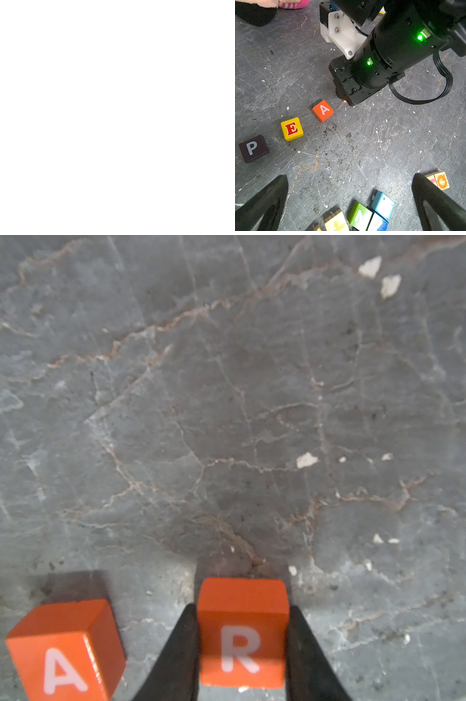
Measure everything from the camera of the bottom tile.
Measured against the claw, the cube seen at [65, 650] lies left.
